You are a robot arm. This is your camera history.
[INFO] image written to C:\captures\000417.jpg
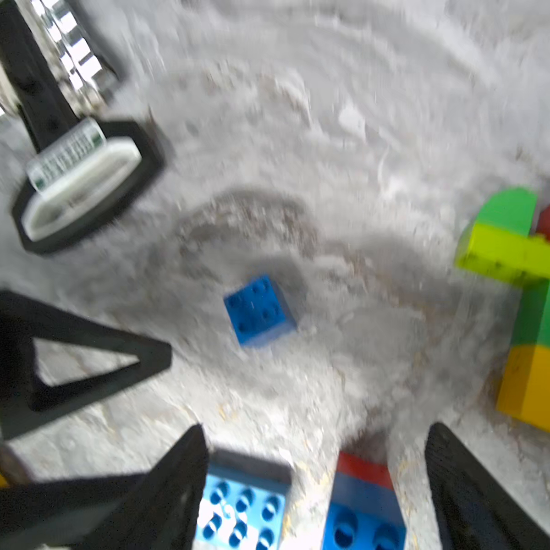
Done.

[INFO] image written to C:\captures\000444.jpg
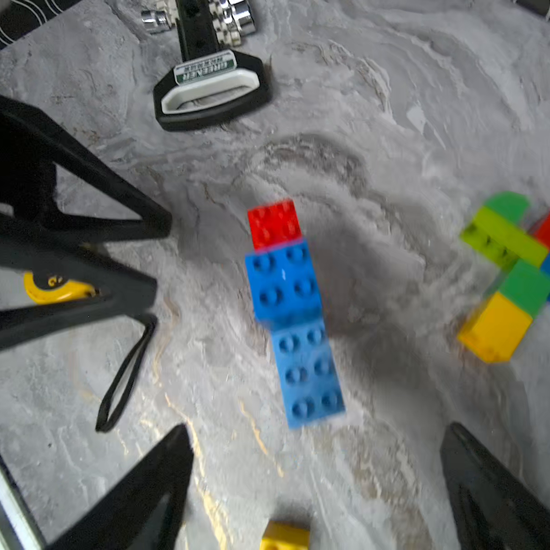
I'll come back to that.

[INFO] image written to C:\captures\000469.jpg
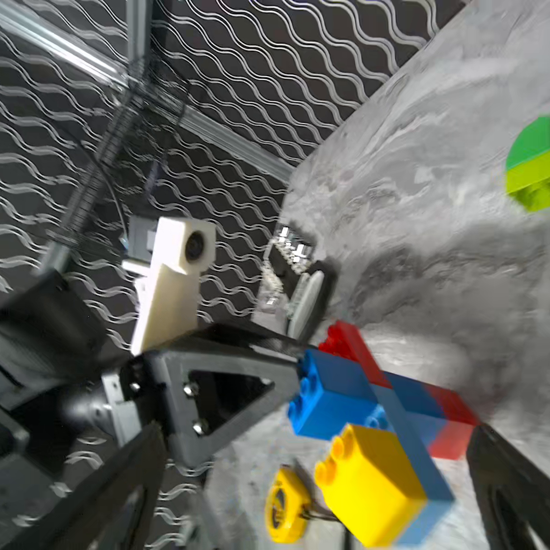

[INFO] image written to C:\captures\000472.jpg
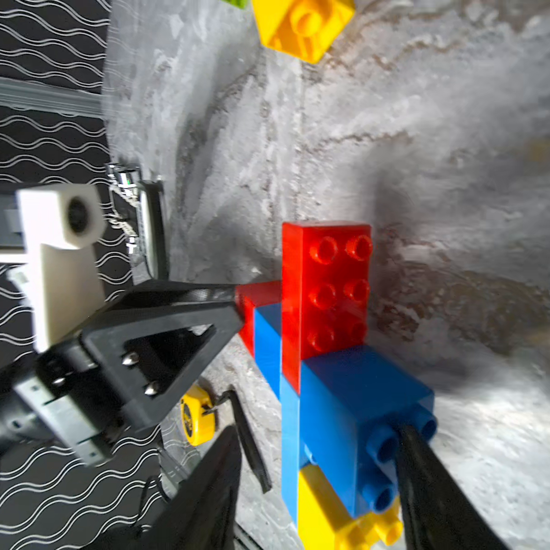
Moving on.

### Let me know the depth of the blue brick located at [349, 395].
roughly 4.0in

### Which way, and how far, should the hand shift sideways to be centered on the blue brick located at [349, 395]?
0.4in right

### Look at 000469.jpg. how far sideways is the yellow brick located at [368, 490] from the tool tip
0.8in right

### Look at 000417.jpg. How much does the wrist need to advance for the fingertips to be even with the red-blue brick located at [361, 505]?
roughly 0.5in

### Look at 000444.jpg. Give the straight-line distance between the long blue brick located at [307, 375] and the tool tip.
roughly 3.0in

